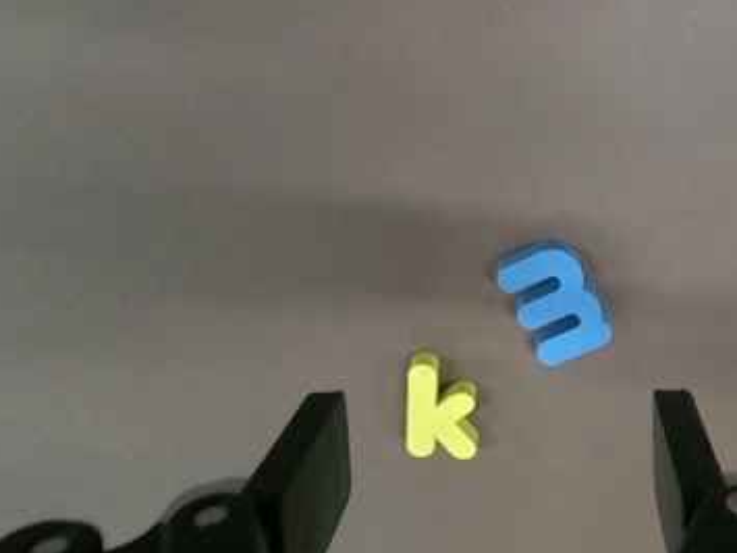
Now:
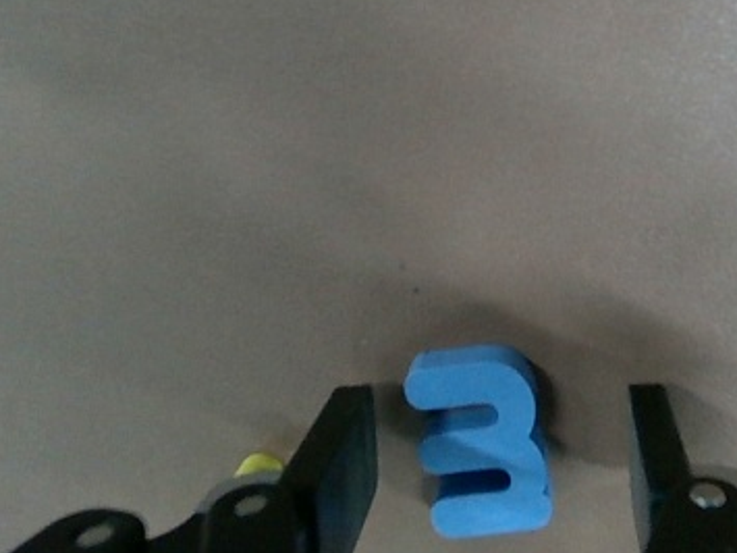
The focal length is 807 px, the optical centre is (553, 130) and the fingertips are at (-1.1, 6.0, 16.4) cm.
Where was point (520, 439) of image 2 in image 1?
[578, 293]
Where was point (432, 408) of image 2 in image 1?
[518, 290]
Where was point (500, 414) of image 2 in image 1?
[561, 281]
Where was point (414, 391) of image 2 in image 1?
[503, 282]
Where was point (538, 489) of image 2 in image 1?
[599, 320]
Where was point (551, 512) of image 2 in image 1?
[611, 331]
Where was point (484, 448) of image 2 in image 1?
[557, 305]
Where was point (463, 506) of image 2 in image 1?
[555, 343]
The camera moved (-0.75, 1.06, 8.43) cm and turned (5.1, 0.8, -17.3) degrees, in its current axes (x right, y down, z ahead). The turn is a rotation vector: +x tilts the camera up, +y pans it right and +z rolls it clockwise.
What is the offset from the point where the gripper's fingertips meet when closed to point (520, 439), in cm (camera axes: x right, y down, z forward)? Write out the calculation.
Same point in image 1: (578, 293)
Lens distortion: small
With the camera's turn undone = (578, 293) rotated by (-5.1, -0.8, 17.3) degrees = (506, 367)
Parallax in y = 367 − 439 = -72 px
Pixels from centre = 367 − 130 = 237 px
Depth = (focal length × move down − pixels from centre × move ahead) ÷ parallax = (807 × 1.06 − 237 × 8.43) ÷ (-72) = (855.42 − 1997.91) ÷ (-72) = -1142.49 ÷ (-72) = 15.9 cm
Right of the camera = (x − centre x) × depth ÷ focal length = (520 − 553) × 15.9 ÷ 807 = -0.7 cm
Down from the camera = (y − centre y) × depth ÷ focal length = (439 − 130) × 15.9 ÷ 807 = 6.1 cm
From the fingertips = (right, down, depth) − fingertips = (-0.7, 6.1, 15.9) − (-1.1, 6.0, 16.4) = (0.4, 0.1, -0.5) cm
Between the fingers? yes
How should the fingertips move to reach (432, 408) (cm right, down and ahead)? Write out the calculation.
Same point in image 1: (518, 290)
Lens distortion: small
With the camera's turn undone = (518, 290) rotated by (-5.1, -0.8, 17.3) degrees = (448, 345)
Parallax in y = 345 − 408 = -63 px
Pixels from centre = 345 − 130 = 215 px
Depth = (focal length × move down − pixels from centre × move ahead) ÷ parallax = (807 × 1.06 − 215 × 8.43) ÷ (-63) = (855.42 − 1812.45) ÷ (-63) = -957.03 ÷ (-63) = 15.2 cm
Right of the camera = (x − centre x) × depth ÷ focal length = (432 − 553) × 15.2 ÷ 807 = -2.3 cm
Down from the camera = (y − centre y) × depth ÷ focal length = (408 − 130) × 15.2 ÷ 807 = 5.2 cm
From the fingertips = (right, down, depth) − fingertips = (-2.3, 5.2, 15.2) − (-1.1, 6.0, 16.4) = (-1.2, -0.8, -1.2) cm
Between the fingers? yes
